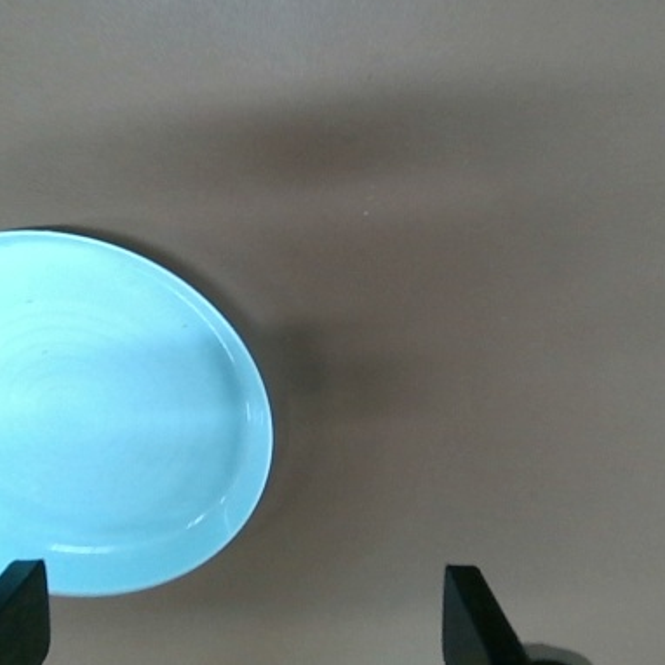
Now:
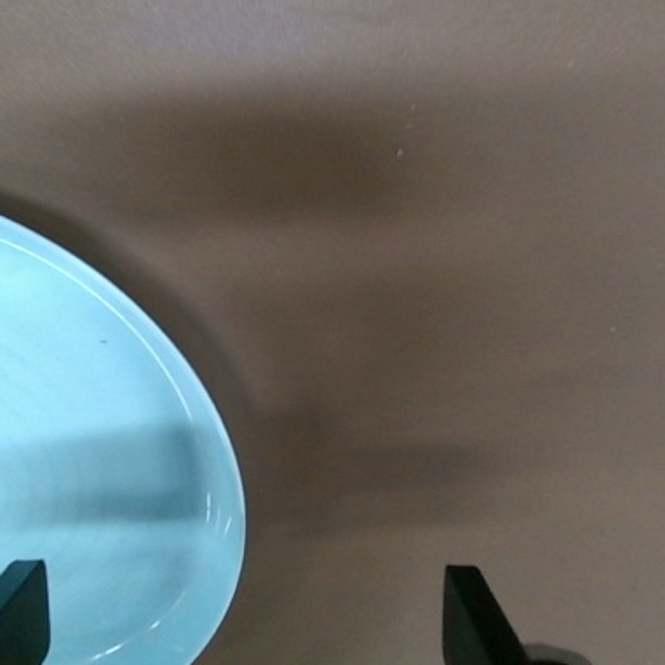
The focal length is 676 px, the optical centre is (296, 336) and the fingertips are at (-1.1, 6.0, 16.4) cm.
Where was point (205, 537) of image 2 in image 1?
[248, 439]
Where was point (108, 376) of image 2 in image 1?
[186, 345]
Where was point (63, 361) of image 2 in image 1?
[159, 336]
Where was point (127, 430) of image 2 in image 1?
[196, 374]
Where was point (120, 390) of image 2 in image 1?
[194, 355]
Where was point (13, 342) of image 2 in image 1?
[129, 325]
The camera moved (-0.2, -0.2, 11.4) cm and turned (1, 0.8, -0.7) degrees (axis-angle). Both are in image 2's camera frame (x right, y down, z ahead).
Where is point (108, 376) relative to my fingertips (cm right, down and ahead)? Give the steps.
Same point in image 1: (186, 345)
Lens distortion: small
Without the rotation = (186, 345) rotated by (-1, -0.8, 0.7) degrees = (176, 355)
Disparity in x = 176 - 108 = 68 px
Pixels from centre = 176 - 296 = -120 px
Depth = (focal length * move right - pixels from centre * move ahead) / disparity = (676 * (-0.2) - (-120) * 11.4) / 68 = (-135.2 - (-1368)) / 68 = 1232.8 / 68 = 18.1 cm
Right of the camera = (x - centre x) * depth / focal length = (108 - 296) * 18.1 / 676 = -5.0 cm
Down from the camera = (y - centre y) * depth / focal length = (376 - 336) * 18.1 / 676 = 1.1 cm
From the fingertips = (right, down, depth) - fingertips = (-5.0, 1.1, 18.1) - (-1.1, 6.0, 16.4) = (-3.9, -4.9, 1.7) cm
Between the fingers? no
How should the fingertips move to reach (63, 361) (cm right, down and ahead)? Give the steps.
Same point in image 1: (159, 336)
Lens distortion: small
Without the rotation = (159, 336) rotated by (-1, -0.8, 0.7) degrees = (149, 346)
Disparity in x = 149 - 63 = 86 px
Pixels from centre = 149 - 296 = -147 px
Depth = (focal length * move right - pixels from centre * move ahead) / disparity = (676 * (-0.2) - (-147) * 11.4) / 86 = (-135.2 - (-1675.8)) / 86 = 1540.6 / 86 = 17.9 cm
Right of the camera = (x - centre x) * depth / focal length = (63 - 296) * 17.9 / 676 = -6.2 cm
Down from the camera = (y - centre y) * depth / focal length = (361 - 336) * 17.9 / 676 = 0.7 cm
From the fingertips = (right, down, depth) - fingertips = (-6.2, 0.7, 17.9) - (-1.1, 6.0, 16.4) = (-5.1, -5.3, 1.5) cm
Between the fingers? no
